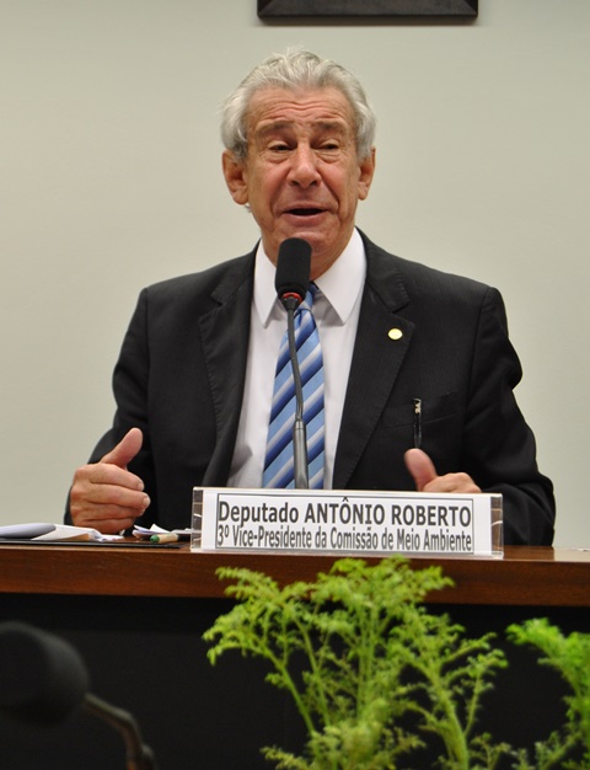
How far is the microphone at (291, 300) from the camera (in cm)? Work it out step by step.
Opposite edges: (298, 238), (294, 487)
True size across the line of sight: about 27.5 cm
Size in pixels = sqrt((298 - 294)^2 + (487 - 238)^2) = 249 px
Focal length: about 2830 px
Depth = focal length * true size / size in pixels = 2830 * 27.5 / 249 = 312.6 cm
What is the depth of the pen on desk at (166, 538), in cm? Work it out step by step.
Opposite edges: (150, 539), (178, 537)
True size across the line of sight: about 3.0 cm
Size in pixels = sqrt((178 - 150)^2 + (539 - 537)^2) = 28 px
Depth = focal length * true size / size in pixels = 2830 * 3.0 / 28 = 303.2 cm
